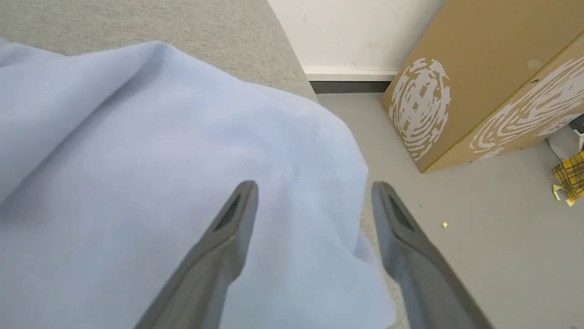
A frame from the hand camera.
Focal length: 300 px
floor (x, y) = x=537, y=268
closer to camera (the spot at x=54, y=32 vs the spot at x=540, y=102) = spot at x=54, y=32
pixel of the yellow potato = Not visible
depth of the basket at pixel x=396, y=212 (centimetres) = Not in view
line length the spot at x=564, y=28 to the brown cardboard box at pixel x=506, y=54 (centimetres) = 9.5
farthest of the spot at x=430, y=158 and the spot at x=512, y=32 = spot at x=430, y=158
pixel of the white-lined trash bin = Not in view
